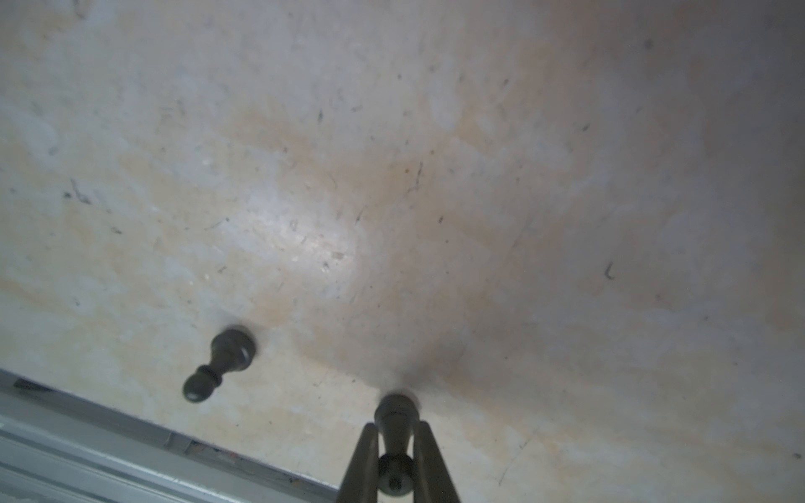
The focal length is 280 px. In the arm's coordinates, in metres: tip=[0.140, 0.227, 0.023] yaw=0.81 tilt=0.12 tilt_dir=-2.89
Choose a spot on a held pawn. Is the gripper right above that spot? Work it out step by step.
Held pawn: at (394, 414)
Where the gripper would land: (399, 423)
Gap right in the image ≈ -0.003 m
Gap up in the image ≈ -0.003 m
Image right, in the arm's axes = (cos(yaw), sin(yaw)) = (cos(0.81), sin(0.81)) = (0.689, 0.724)
Image up, in the arm's axes = (-sin(yaw), cos(yaw)) = (-0.724, 0.689)
Move = gap right × image right + gap up × image up = -0.003 × (0.689, 0.724) + (-0.003) × (-0.724, 0.689) = (0.000, -0.004) m
New position = tip + move = (0.140, 0.227) + (0.000, -0.004) = (0.140, 0.223) m
Length of the move = √(0.000² + (-0.004)²) = 0.004 m
Lined up (within 0.02 m)? 0.004 < 0.02, so yes
